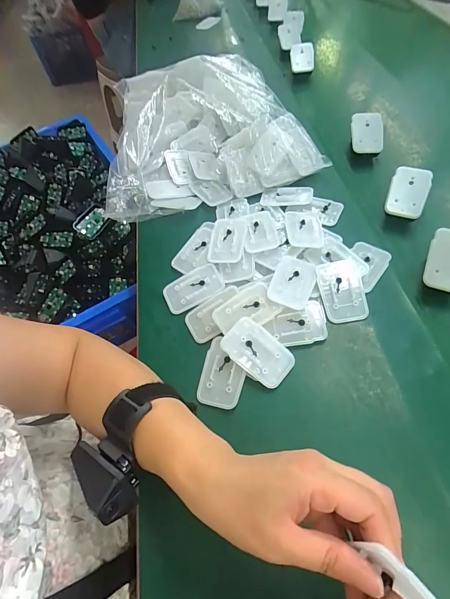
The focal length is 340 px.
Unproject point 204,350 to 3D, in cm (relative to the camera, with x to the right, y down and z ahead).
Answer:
(-2.1, 5.4, 35.6)

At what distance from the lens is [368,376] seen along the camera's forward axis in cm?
31.7

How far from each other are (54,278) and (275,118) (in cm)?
44.5

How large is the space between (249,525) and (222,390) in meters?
0.14

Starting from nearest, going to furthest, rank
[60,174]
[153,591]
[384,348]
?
[153,591], [384,348], [60,174]

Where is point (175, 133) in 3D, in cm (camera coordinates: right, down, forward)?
(-7.8, -26.1, 53.0)

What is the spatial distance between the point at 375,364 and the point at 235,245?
0.649 feet

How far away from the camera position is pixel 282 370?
1.071 feet

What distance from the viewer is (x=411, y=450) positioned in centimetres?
27.9

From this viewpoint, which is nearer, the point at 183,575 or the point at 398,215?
the point at 183,575

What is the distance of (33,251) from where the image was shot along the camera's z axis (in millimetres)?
609

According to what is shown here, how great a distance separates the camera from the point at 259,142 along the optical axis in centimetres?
44.4

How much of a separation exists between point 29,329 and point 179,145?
35.7 centimetres

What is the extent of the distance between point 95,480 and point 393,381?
0.26m

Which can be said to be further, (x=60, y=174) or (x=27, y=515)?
(x=60, y=174)

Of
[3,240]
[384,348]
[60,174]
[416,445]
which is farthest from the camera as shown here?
[60,174]

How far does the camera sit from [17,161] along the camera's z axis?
0.71 metres

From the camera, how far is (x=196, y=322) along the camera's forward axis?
1.220 feet

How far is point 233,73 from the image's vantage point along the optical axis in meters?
0.51

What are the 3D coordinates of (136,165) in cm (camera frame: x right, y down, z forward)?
(-12.9, -19.5, 49.0)

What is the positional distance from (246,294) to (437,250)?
203 mm

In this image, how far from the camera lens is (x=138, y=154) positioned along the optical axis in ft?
1.60

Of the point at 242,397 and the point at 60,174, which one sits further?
the point at 60,174
